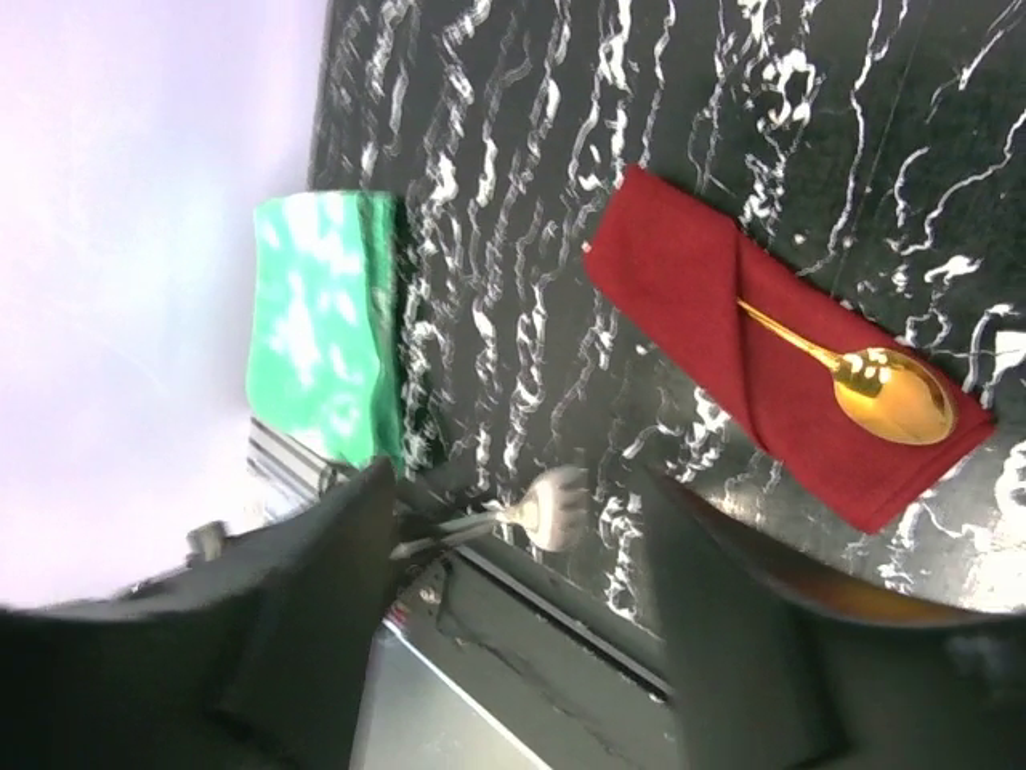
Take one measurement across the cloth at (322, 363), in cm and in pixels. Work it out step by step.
Real span ≈ 27.3 cm
Endpoints: (318, 193), (325, 458)
Span in pixels = sqrt((325 - 318)^2 + (458 - 193)^2) = 265 px
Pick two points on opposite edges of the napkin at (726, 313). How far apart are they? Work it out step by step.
Real span ≈ 24.8 cm
Endpoints: (604, 215), (934, 480)
Span in pixels = sqrt((934 - 604)^2 + (480 - 215)^2) = 423 px
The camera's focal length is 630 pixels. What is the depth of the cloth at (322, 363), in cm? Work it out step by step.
Distance = focal length * real span / span in pixels = 630 * 27.3 / 265 = 64.9 cm
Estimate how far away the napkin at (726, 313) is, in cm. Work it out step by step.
Distance = focal length * real span / span in pixels = 630 * 24.8 / 423 = 36.9 cm
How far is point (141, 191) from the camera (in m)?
0.656
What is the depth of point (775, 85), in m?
0.375
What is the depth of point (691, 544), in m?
0.094
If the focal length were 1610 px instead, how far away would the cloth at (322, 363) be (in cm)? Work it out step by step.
Distance = focal length * real span / span in pixels = 1610 * 27.3 / 265 = 165.9 cm
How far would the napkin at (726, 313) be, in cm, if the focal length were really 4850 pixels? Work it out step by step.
Distance = focal length * real span / span in pixels = 4850 * 24.8 / 423 = 284.3 cm
